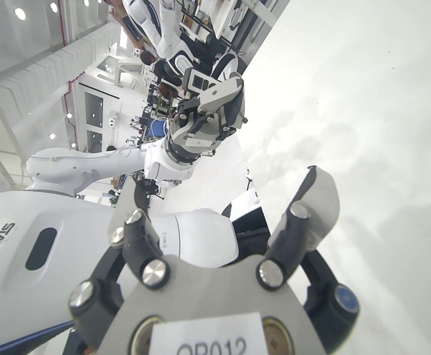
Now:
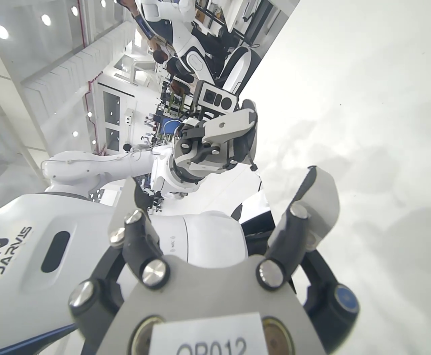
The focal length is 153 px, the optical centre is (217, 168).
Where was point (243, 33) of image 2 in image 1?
[230, 40]
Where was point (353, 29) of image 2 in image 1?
[328, 38]
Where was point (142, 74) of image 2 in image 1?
[127, 76]
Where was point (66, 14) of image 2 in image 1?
[44, 10]
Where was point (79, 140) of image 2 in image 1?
[56, 142]
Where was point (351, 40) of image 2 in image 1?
[327, 47]
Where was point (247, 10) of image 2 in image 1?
[234, 19]
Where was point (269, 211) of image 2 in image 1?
[259, 208]
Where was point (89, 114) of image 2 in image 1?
[69, 115]
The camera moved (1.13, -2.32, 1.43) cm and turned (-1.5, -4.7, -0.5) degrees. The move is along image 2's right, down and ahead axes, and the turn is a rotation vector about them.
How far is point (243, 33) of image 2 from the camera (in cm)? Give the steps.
Match in image 1: (230, 40)
Lens distortion: small
Without the rotation = (230, 40) rotated by (1.5, 4.7, 0.5) degrees = (244, 32)
Shift in x = 244 - 243 = 1 px, too small to triangulate
Depth by eye ≈ 196.5 cm
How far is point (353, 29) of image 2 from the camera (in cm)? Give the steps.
Match in image 1: (328, 38)
Lens distortion: small
Without the rotation = (328, 38) rotated by (1.5, 4.7, 0.5) degrees = (353, 23)
Shift in y = 23 - 29 = -6 px, too small to triangulate
Depth by eye ≈ 24.5 cm
